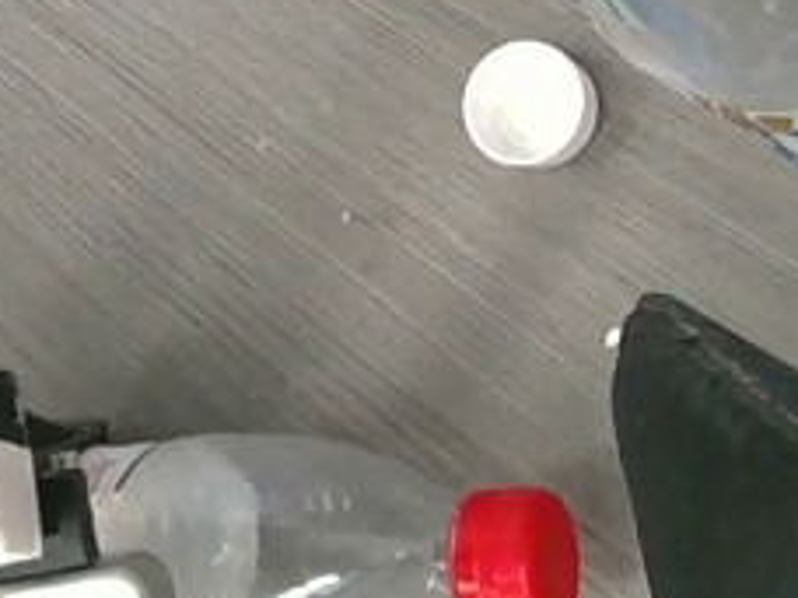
### Is the width of the white cap at pixel column 526, row 110 larger than 2cm?
Yep.

### How far should the white cap at pixel column 526, row 110 move left/right, up/down and forward/back, in the camera's frame, to reach where the red cap at pixel column 516, row 561 is? Measure in centimeters.
1.1 left, 9.6 down and 4.9 back

